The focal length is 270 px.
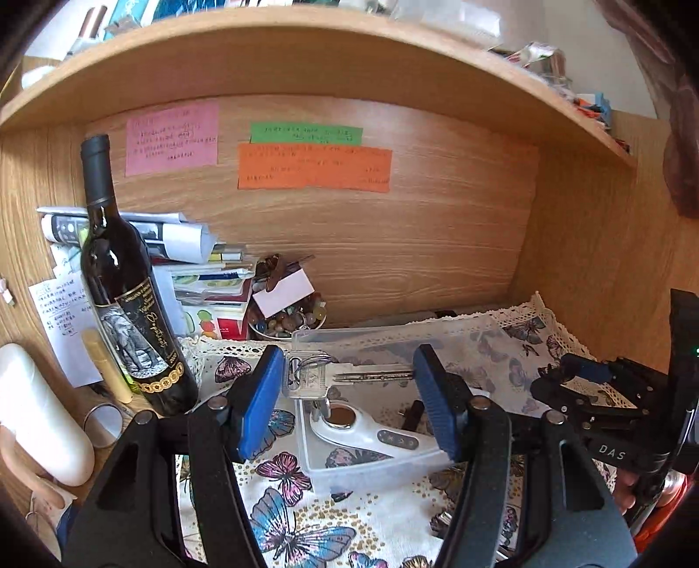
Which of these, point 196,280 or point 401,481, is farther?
point 196,280

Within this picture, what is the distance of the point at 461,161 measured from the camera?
0.368m

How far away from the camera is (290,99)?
276 mm

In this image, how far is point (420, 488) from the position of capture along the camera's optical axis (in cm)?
18.8

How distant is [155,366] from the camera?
196 mm

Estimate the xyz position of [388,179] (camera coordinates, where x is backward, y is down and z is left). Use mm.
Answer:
(-361, -147, -54)

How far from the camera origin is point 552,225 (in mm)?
386

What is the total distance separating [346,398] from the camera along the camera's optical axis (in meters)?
0.288

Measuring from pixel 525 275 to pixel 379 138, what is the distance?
0.394 meters

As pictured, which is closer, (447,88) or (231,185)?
(447,88)

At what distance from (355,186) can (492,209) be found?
0.839ft

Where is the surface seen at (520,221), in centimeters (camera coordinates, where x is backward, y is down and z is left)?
(-44.5, -12.1, -33.8)

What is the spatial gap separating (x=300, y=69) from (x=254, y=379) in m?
0.230

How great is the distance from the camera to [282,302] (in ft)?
1.071

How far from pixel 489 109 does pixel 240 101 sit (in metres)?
0.295

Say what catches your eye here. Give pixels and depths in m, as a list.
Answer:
- white opener [371,433]: 0.221 m

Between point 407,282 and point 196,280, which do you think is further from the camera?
point 407,282

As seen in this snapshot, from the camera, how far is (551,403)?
14.1 cm
